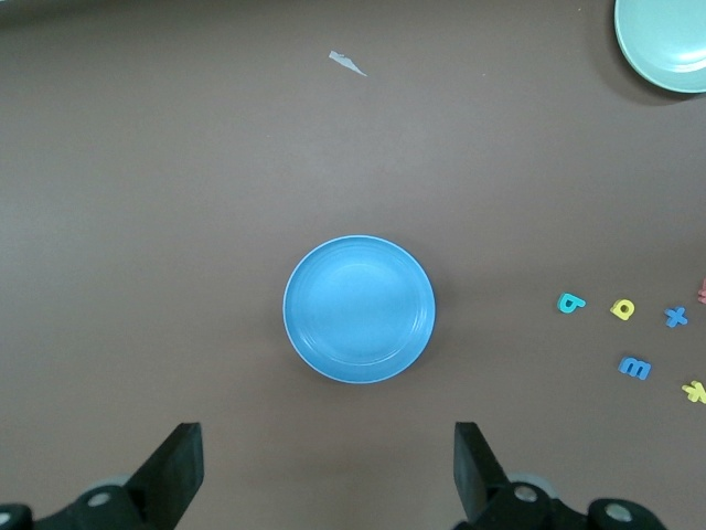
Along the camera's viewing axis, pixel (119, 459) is 61.8 cm out.
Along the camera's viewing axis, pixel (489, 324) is 57.7 cm out.
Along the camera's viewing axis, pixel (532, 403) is 58.9 cm out.
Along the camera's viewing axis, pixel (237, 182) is 56.5 cm out.
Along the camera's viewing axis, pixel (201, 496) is 62.1 cm out.
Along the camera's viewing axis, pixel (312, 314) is 57.5 cm out.
